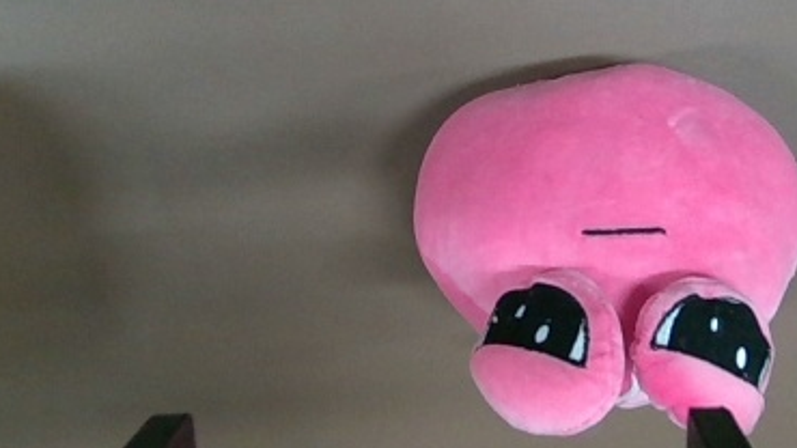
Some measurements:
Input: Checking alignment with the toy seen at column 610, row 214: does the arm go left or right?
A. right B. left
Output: A.
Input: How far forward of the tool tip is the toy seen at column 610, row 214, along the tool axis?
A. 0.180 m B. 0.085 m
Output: A.
